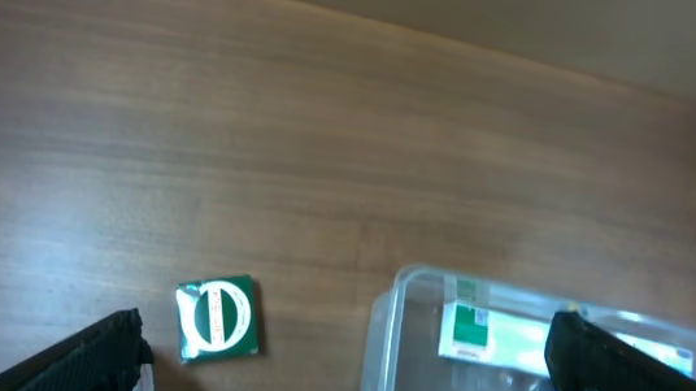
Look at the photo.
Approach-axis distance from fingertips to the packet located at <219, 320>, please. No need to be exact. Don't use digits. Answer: nineteen centimetres
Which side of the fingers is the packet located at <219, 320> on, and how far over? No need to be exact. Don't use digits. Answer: left eleven centimetres
